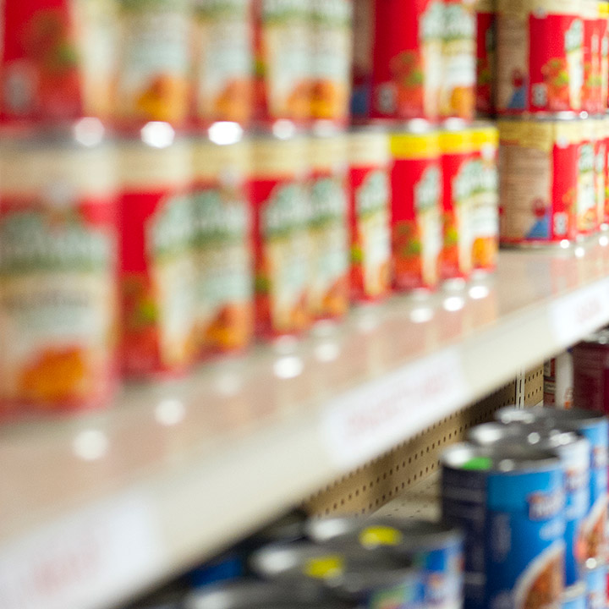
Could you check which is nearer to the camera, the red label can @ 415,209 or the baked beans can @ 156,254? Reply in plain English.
Of the red label can @ 415,209 and the baked beans can @ 156,254, the lower depth value goes to the baked beans can.
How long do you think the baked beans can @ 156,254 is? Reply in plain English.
End to end, the baked beans can @ 156,254 spans about 4.8 inches.
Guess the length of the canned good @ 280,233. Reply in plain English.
In the real world, the longest dimension of the canned good @ 280,233 is about 4.4 inches.
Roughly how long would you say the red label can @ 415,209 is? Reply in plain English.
In the real world, the longest dimension of the red label can @ 415,209 is about 3.8 inches.
